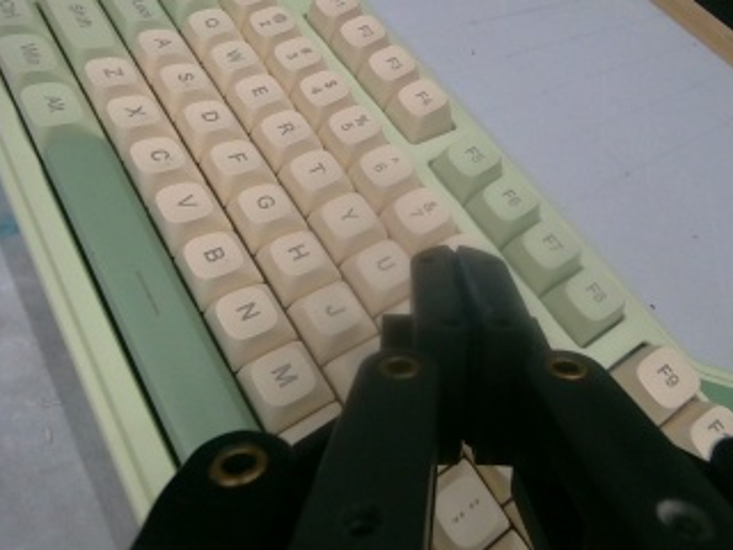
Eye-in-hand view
From the camera's point of view, which is nearer: the spot at (x=596, y=198) or the spot at (x=262, y=111)?
the spot at (x=262, y=111)
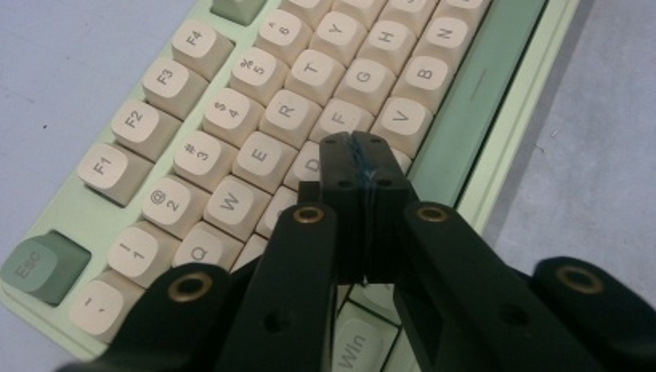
From the camera's point of view, which is nearer: the spot at (x=611, y=201) or the spot at (x=404, y=268)?
the spot at (x=404, y=268)
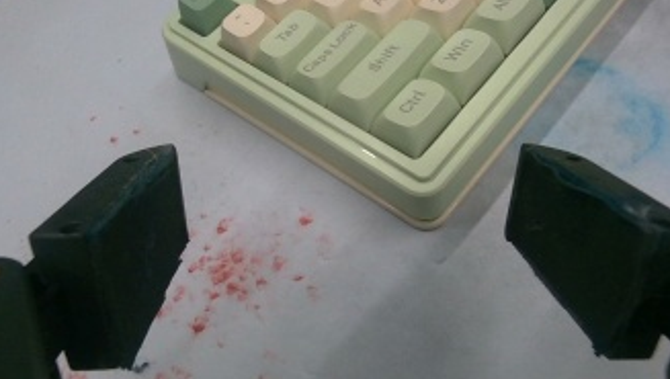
From the camera's point of view, which is nearer: the spot at (x=11, y=302) or the spot at (x=240, y=332)?
the spot at (x=11, y=302)
